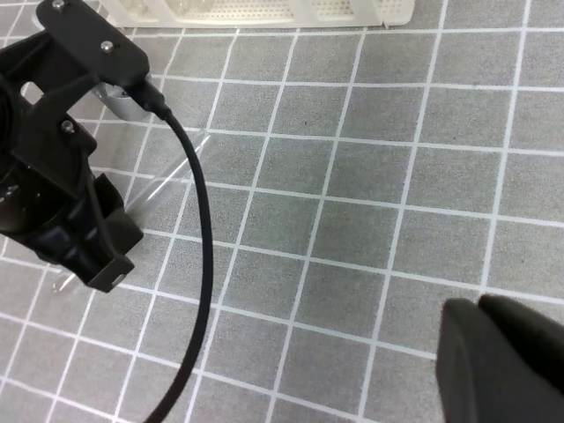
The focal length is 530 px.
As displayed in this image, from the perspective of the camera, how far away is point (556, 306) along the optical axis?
25.1 centimetres

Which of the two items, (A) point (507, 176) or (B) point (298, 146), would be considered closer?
(A) point (507, 176)

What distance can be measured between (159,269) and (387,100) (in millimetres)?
173

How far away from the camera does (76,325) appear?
35.0 cm

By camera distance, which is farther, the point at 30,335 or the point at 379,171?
the point at 30,335

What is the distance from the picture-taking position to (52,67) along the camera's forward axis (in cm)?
26.6

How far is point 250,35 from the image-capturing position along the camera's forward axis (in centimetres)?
37.1

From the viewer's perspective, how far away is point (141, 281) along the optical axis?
342mm

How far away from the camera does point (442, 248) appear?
0.278 meters

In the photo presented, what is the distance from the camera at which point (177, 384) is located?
30.8 cm

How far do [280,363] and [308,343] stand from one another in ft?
0.063

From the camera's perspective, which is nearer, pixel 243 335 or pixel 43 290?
pixel 243 335

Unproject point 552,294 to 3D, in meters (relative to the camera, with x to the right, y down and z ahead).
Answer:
(0.131, 0.032, 0.253)

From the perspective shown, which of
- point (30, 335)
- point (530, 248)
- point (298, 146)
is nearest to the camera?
point (530, 248)

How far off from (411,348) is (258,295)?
8.9cm

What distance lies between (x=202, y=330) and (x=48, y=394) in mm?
113

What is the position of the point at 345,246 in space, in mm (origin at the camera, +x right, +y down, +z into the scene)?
(41, 11, 298)

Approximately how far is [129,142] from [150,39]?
0.086 m

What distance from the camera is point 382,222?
0.294m

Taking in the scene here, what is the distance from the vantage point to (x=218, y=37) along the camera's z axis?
0.382 m

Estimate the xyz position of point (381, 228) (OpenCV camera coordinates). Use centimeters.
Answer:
(6.0, 0.1, 29.3)

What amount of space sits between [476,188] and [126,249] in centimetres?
21.0

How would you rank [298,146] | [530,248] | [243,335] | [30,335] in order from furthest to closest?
[30,335] > [298,146] > [243,335] > [530,248]
